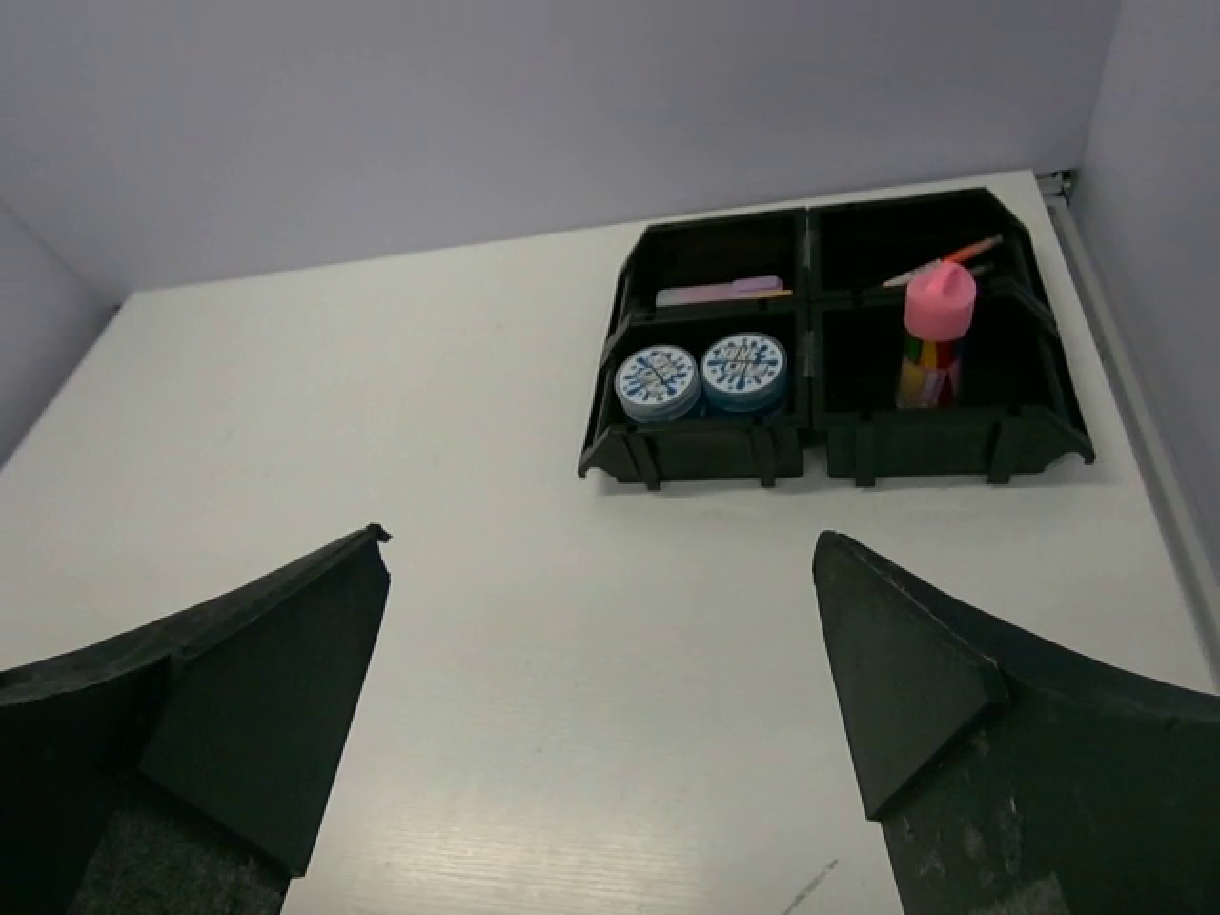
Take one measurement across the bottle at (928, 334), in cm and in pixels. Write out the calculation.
Real size ≈ 3.5 cm
Edges: (906, 332), (961, 337)
Apparent size = sqrt((961 - 906)^2 + (337 - 332)^2) = 55 px
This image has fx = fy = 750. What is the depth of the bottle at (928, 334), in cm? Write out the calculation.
Distance from the camera = focal length * real size / apparent size = 750 * 3.5 / 55 = 47.7 cm
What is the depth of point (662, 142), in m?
0.753
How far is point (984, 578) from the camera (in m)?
0.483
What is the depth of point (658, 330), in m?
0.597
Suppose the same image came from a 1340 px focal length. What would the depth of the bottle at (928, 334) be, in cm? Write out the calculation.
Distance from the camera = focal length * real size / apparent size = 1340 * 3.5 / 55 = 85.3 cm
